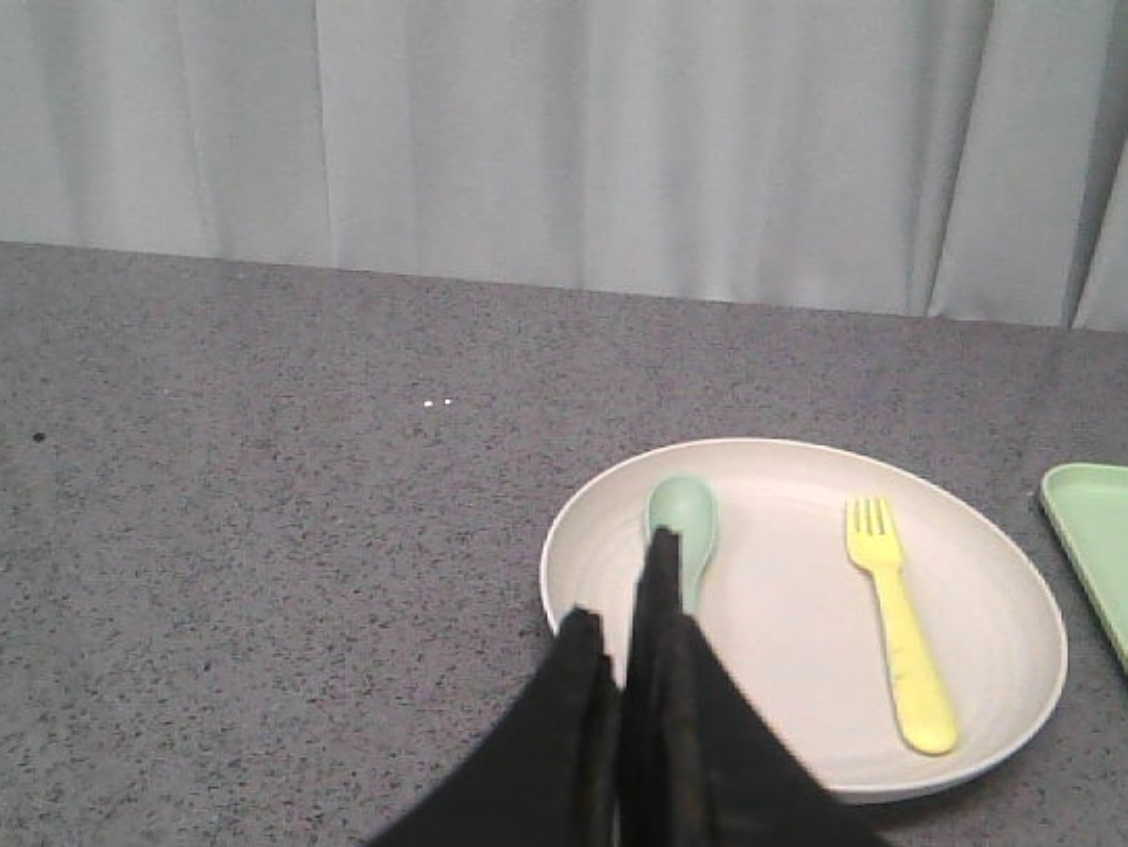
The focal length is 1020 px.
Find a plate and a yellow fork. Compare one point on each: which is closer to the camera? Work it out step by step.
Plate: at (789, 614), depth: about 47.3 cm
Yellow fork: at (923, 706), depth: about 41.8 cm
Comparison: 41.8 < 47.3
Closer: yellow fork
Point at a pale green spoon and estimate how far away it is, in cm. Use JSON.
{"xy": [683, 504], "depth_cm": 50.1}
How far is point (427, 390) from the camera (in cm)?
62.2
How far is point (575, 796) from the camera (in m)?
0.078
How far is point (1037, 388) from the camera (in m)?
0.688
